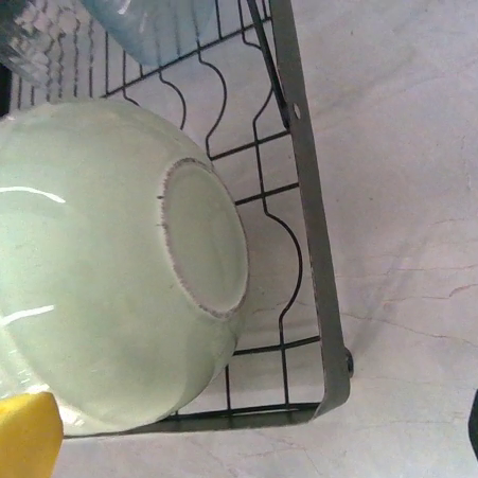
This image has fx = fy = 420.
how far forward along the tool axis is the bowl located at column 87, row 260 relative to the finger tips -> Approximately 5.3 cm.
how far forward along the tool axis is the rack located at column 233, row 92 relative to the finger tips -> Approximately 24.4 cm.
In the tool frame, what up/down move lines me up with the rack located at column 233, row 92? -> 4.6 cm up.
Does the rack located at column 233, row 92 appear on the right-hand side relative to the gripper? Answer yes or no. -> No.
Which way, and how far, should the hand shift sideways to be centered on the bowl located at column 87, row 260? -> 5.7 cm to the left.
